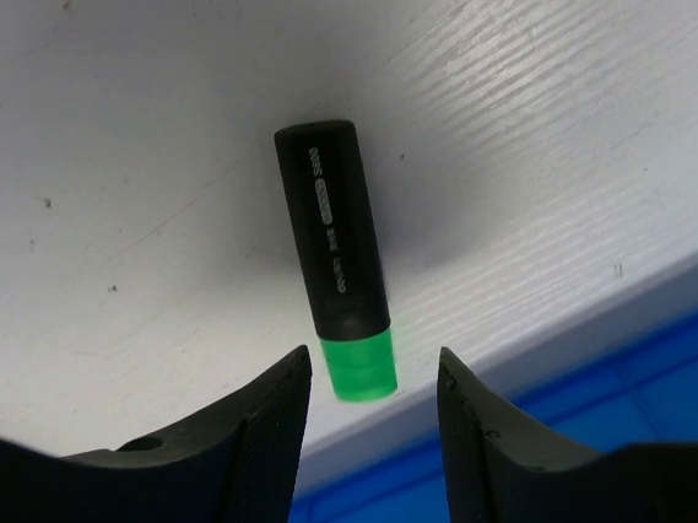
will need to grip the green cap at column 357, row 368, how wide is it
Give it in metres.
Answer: 0.025 metres
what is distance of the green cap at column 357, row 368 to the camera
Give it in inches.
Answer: 7.1 inches
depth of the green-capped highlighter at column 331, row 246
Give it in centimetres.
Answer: 15.3 centimetres
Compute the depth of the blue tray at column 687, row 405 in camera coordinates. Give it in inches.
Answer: 6.7 inches
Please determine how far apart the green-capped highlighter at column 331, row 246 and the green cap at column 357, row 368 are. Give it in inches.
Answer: 2.0 inches
